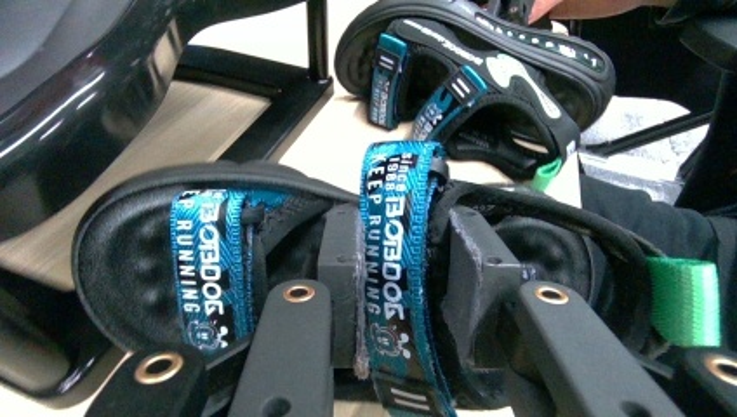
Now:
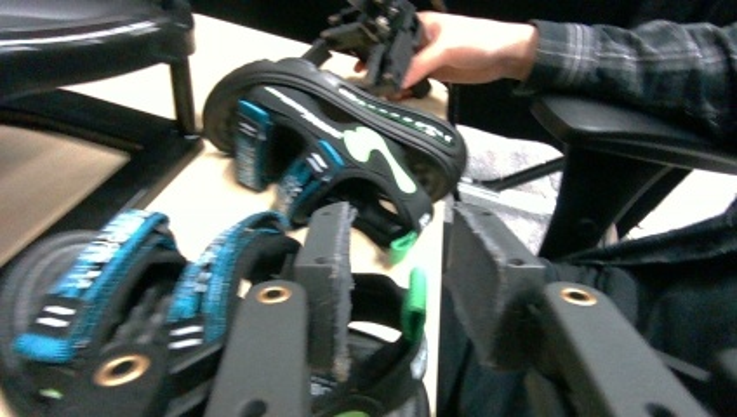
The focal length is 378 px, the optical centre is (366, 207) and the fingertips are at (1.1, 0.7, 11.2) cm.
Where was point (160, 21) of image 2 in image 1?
out of view
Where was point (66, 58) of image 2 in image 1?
out of view
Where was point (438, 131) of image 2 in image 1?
[584, 54]
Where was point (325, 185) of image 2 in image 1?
[467, 111]
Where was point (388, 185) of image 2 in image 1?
[532, 110]
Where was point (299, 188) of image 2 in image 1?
[441, 115]
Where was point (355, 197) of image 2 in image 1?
[486, 133]
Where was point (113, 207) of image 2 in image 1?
[270, 141]
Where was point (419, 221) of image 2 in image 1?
[566, 148]
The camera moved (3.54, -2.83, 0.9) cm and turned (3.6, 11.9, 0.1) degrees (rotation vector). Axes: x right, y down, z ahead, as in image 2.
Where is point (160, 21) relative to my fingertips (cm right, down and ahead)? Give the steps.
Match in image 1: out of view, so can't triangulate
Depth by eye ≈ 19.2 cm
Right of the camera ≈ -10.6 cm
Down from the camera ≈ -9.6 cm
Offset = (right, down, depth) − fingertips = (-10.6, -9.6, 19.2) − (1.1, 0.7, 11.2) = (-11.7, -10.3, 8.0) cm
Between the fingers? no
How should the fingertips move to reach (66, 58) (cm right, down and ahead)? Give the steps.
Match in image 1: out of view, so can't triangulate
Depth by eye ≈ 15.8 cm
Right of the camera ≈ -12.7 cm
Down from the camera ≈ -6.3 cm
Offset = (right, down, depth) − fingertips = (-12.7, -6.3, 15.8) − (1.1, 0.7, 11.2) = (-13.8, -7.0, 4.6) cm
Between the fingers? no
